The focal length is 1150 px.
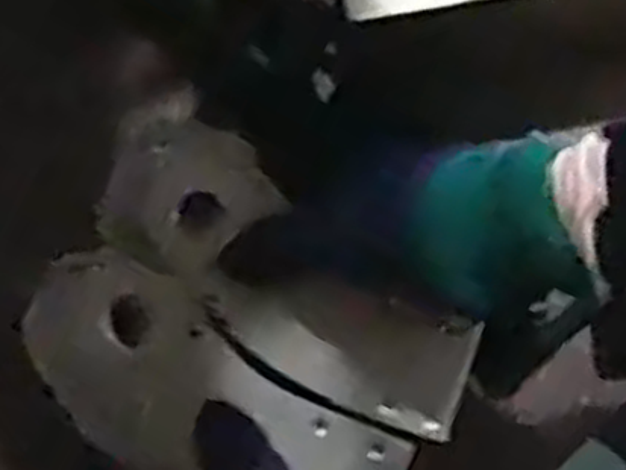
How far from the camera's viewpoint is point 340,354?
0.531 m

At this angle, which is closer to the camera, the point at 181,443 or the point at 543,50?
the point at 181,443

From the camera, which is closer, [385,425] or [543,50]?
[385,425]

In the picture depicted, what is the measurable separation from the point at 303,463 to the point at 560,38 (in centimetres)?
25.0

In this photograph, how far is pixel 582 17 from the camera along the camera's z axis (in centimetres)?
57.9

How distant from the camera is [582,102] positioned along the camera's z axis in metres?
0.605

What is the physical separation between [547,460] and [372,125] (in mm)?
202

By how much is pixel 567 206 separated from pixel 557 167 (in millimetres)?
20

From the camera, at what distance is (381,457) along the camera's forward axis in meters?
0.526

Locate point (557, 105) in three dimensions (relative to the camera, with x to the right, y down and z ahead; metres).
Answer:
(0.127, -0.067, 0.609)

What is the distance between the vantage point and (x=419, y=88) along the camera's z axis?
0.618 meters

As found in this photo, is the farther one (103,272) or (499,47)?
(499,47)

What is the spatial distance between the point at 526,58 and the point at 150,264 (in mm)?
224

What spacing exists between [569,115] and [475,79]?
53mm

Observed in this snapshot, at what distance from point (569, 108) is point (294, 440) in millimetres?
232

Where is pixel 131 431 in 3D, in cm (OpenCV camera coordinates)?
(-8.3, 9.0, 52.0)

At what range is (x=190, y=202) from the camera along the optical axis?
1.755 ft

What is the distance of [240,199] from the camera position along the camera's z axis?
53.7 cm

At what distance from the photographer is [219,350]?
51.8cm

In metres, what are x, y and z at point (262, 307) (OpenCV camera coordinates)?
(-0.023, 0.033, 0.527)

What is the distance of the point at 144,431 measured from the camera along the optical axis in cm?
51.7
